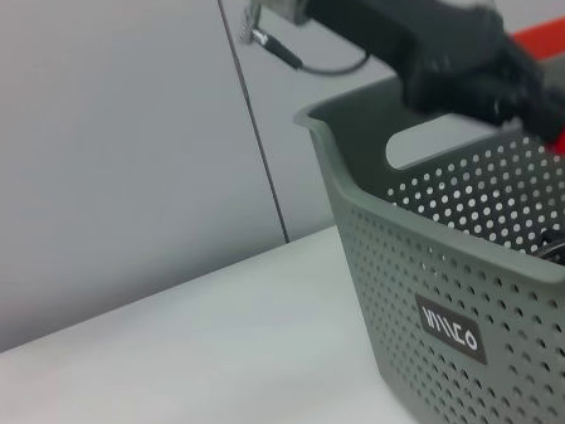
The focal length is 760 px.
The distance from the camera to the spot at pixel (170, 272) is 34.1 inches.
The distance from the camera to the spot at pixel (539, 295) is 11.1 inches.
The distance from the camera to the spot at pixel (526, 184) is 22.6 inches.
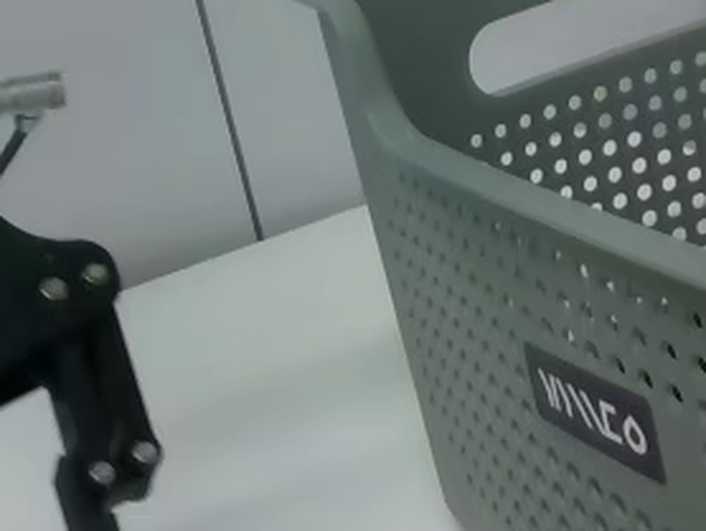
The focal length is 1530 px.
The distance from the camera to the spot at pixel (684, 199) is 23.1 inches.
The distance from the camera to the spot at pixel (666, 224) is 23.1 inches.
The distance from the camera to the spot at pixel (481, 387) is 17.8 inches.
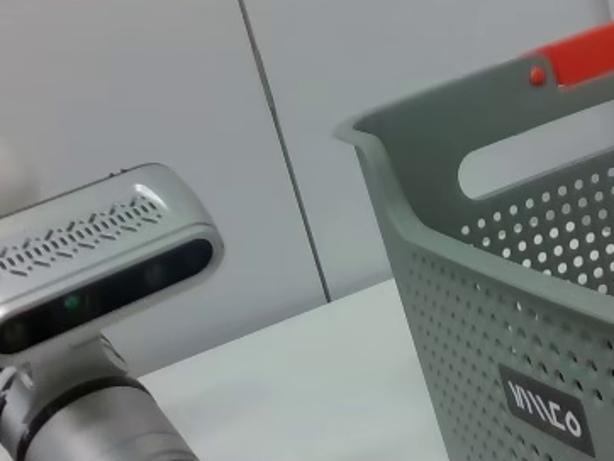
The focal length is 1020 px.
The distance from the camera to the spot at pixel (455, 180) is 21.0 inches.
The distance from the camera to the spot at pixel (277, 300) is 34.5 inches.
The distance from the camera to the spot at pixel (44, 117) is 31.5 inches.
